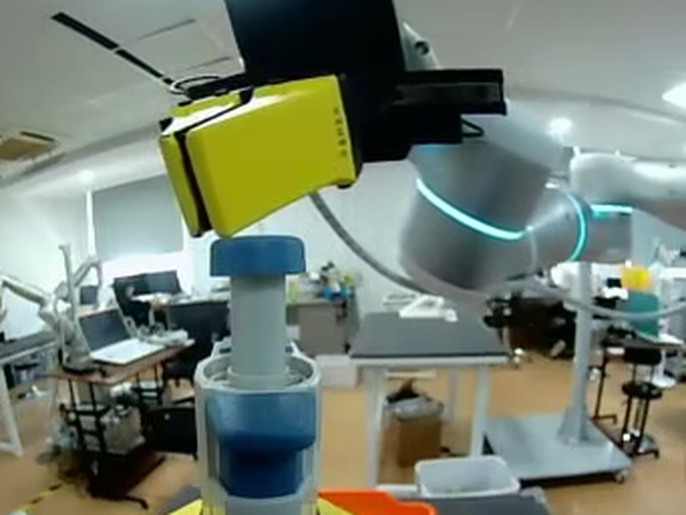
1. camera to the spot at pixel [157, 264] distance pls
5.59 metres
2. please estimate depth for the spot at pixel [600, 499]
1.62 metres
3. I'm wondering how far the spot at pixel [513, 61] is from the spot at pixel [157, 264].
5.03 metres
